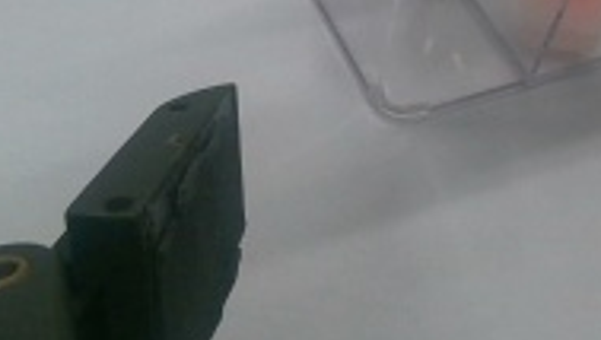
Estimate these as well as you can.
depth of the organizer @ x=532, y=11	152 mm
the spot at x=116, y=316 camera distance	77 mm
more distant: the spot at x=484, y=17 or the spot at x=14, y=312	The spot at x=484, y=17
estimated depth of the spot at x=319, y=20	189 mm
greater camera distance (the spot at x=128, y=109, the spot at x=135, y=287)	The spot at x=128, y=109
lens-to-spot at x=160, y=287 distance	77 mm
